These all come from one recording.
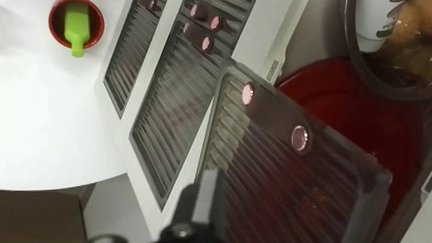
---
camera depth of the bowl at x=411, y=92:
42.5 cm
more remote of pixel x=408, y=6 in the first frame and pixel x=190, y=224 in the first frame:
pixel x=408, y=6 in the first frame
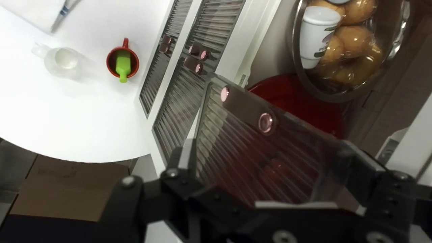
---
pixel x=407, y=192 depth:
10.2 cm
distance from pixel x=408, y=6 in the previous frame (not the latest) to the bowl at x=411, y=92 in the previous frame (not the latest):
8.3 cm
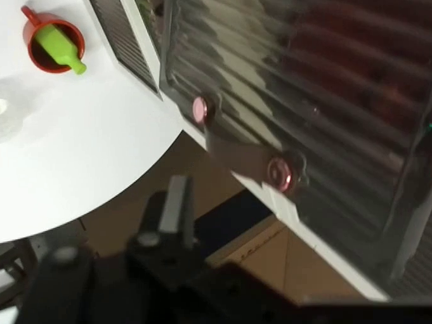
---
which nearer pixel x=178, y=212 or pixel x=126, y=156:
pixel x=178, y=212
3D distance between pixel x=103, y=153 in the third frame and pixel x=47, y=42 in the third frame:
29.3 cm
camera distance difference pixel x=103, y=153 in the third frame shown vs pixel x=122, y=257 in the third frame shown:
90.1 cm
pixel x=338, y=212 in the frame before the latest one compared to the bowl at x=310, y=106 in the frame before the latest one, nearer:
pixel x=338, y=212 in the frame before the latest one
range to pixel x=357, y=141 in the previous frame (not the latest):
47.8 cm
